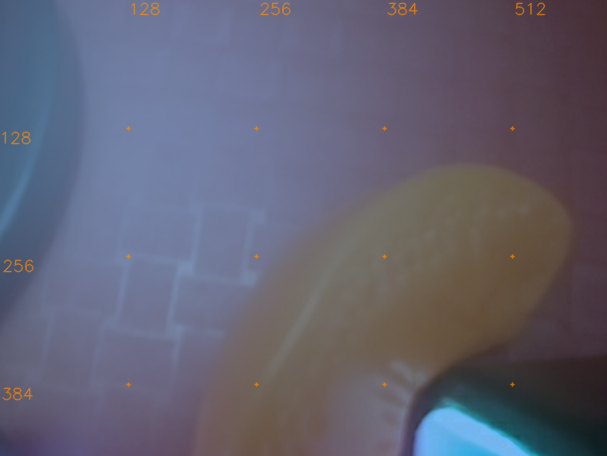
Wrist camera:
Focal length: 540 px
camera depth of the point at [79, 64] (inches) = 3
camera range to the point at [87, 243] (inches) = 3
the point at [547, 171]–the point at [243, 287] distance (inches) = 2
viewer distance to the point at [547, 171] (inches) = 3
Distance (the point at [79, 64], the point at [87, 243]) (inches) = 1
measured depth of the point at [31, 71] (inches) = 3
